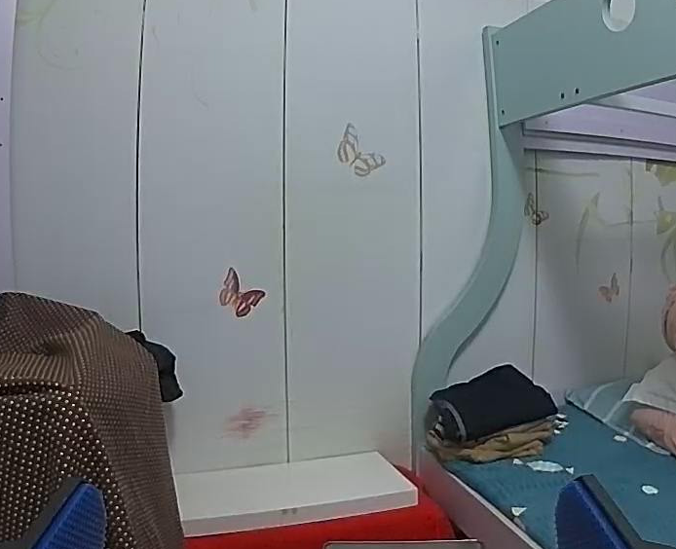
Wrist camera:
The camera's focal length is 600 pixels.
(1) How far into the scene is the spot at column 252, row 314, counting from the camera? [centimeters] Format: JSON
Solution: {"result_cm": 166.5}
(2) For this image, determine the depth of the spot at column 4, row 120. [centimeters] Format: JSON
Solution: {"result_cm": 140.0}
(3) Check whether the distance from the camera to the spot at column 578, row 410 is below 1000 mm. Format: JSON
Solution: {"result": false}
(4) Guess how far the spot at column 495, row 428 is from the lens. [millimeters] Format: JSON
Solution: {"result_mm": 1552}
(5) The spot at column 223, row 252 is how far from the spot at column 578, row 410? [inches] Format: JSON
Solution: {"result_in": 49.4}
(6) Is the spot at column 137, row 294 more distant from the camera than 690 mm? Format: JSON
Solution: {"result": true}
